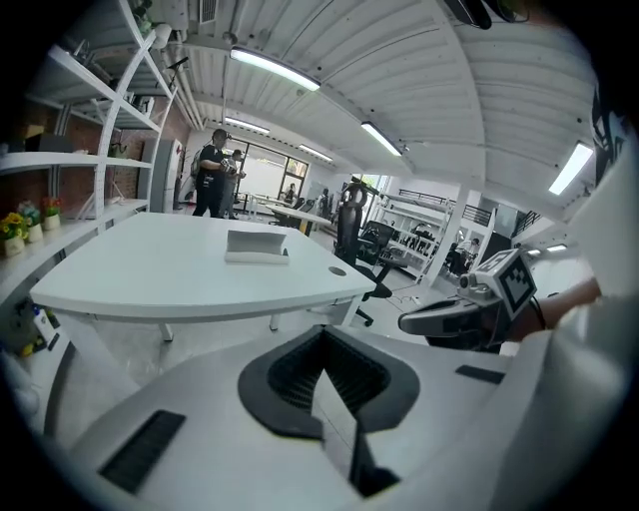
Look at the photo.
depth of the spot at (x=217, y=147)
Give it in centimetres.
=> 159.3 centimetres
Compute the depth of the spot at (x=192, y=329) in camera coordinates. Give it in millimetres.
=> 754 millimetres
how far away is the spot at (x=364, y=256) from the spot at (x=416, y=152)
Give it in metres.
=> 2.922 metres
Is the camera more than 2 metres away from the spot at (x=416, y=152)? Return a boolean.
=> true
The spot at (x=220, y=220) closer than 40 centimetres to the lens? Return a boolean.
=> false
